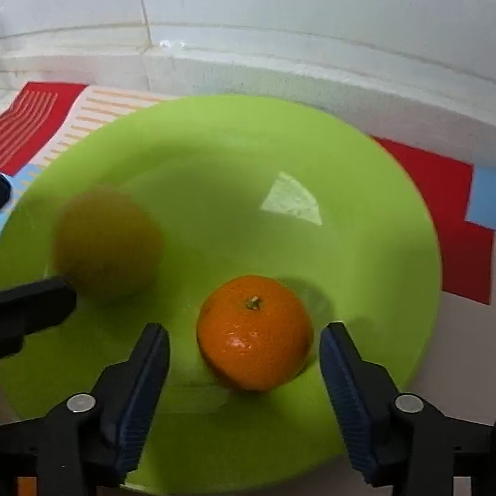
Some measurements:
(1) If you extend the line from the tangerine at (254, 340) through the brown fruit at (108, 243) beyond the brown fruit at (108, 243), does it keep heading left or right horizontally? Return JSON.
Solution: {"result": "left"}
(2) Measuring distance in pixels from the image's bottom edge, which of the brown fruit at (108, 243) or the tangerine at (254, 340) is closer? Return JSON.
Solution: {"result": "the tangerine"}
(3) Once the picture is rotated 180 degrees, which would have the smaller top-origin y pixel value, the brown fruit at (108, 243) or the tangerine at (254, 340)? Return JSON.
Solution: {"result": "the tangerine"}
